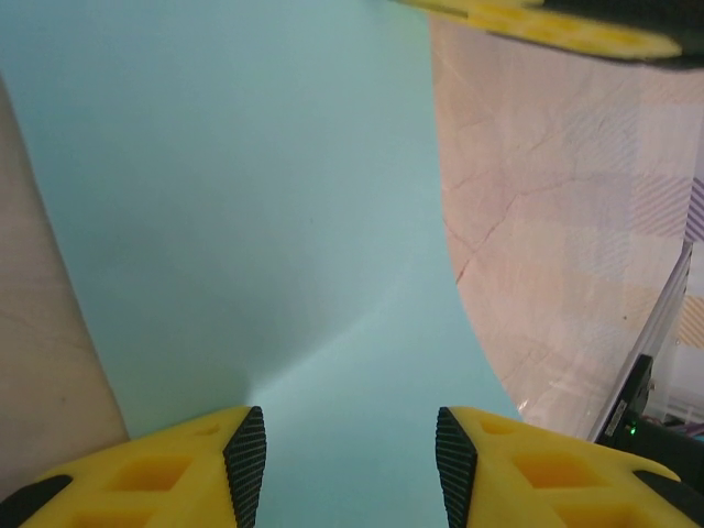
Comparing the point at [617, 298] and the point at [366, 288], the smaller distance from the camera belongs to the point at [366, 288].
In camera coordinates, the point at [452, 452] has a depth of 8.1 cm.
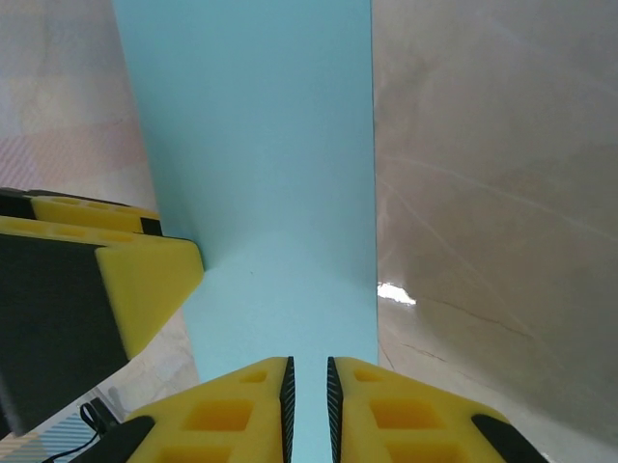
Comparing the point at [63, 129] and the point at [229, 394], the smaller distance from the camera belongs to the point at [229, 394].
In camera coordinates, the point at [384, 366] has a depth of 11.0 cm.
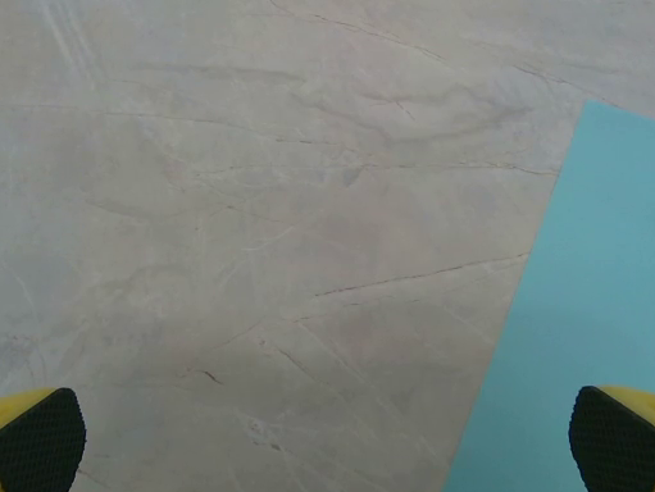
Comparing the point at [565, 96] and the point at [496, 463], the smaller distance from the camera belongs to the point at [496, 463].
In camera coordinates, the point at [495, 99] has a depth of 21.7 cm.
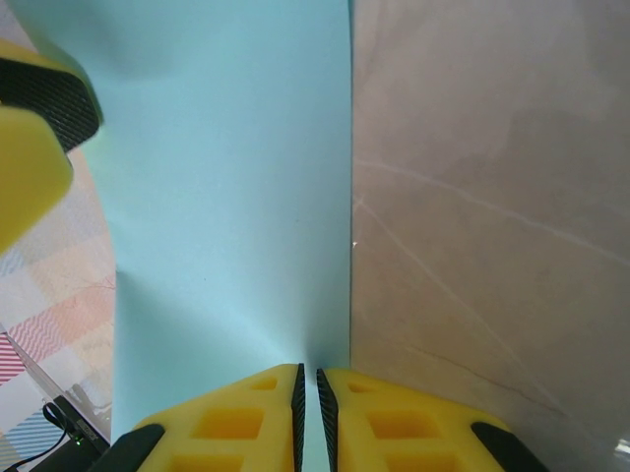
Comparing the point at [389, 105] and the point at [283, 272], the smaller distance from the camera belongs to the point at [389, 105].
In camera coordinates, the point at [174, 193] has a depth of 9.4 cm.
